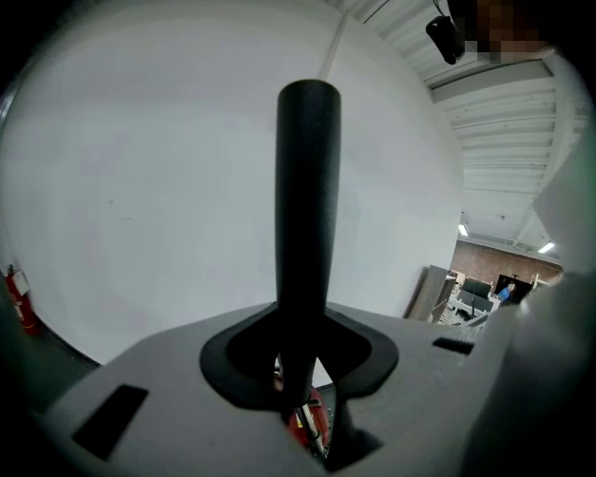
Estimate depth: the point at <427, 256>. I'd say 81.8 cm.
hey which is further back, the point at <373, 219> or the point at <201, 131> The point at <373, 219>, it's more distant.
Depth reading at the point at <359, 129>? Its depth is about 43.9 cm.
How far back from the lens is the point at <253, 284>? It's 41.2 cm away.
